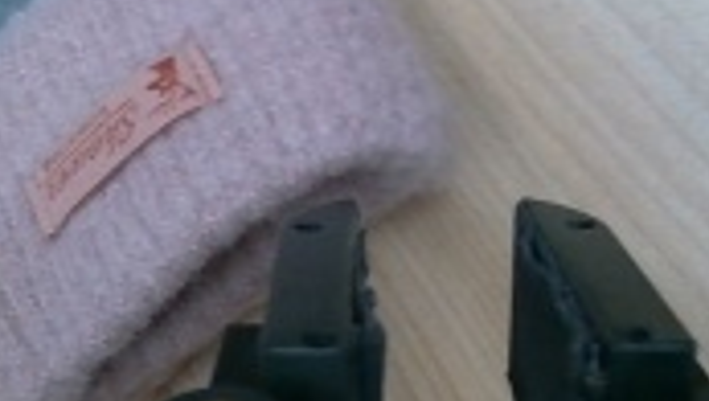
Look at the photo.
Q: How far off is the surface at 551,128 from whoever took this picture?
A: The camera is 6.0 in from the surface at 551,128.
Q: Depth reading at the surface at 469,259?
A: About 5.9 in from the camera.
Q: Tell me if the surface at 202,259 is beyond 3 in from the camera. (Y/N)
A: Y
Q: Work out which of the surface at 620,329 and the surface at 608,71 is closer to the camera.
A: The surface at 620,329, it seems.
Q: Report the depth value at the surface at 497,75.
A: Roughly 6.1 in.
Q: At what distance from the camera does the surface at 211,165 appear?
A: That's 5.0 in.
